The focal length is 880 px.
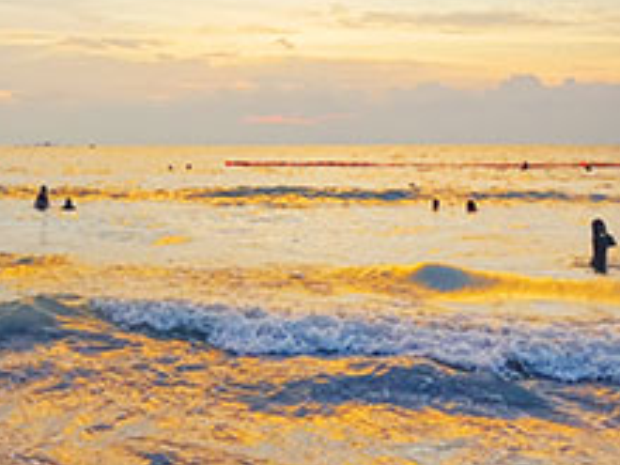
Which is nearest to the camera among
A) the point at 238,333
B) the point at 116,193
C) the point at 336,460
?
the point at 336,460

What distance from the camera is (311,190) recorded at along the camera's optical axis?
183 feet

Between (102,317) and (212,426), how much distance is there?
5276 millimetres

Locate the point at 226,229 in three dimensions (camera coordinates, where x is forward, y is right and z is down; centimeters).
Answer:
(3004, -290, -8)

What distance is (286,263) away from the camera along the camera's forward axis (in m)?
20.9

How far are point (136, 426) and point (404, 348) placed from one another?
465 cm

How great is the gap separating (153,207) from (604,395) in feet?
105

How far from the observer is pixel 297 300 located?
15.6 metres

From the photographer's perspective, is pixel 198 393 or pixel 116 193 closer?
pixel 198 393

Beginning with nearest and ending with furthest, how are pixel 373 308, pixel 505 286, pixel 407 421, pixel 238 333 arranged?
pixel 407 421 → pixel 238 333 → pixel 373 308 → pixel 505 286

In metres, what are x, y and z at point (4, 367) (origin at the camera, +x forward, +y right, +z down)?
(10.41, -3.75, 1.70)

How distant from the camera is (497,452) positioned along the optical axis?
8630 mm

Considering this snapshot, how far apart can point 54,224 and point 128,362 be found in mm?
19897

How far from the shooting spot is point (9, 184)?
60314 mm

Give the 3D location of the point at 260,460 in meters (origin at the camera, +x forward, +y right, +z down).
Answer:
(7.78, -0.46, 1.96)

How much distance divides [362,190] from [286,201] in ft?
34.0

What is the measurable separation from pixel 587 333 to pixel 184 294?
623 centimetres

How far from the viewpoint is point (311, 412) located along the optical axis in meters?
9.49

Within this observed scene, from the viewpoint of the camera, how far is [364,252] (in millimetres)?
23913

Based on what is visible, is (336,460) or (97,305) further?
(97,305)

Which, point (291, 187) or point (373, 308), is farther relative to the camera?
point (291, 187)

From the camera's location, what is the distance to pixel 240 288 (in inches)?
658

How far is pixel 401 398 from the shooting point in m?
10.2
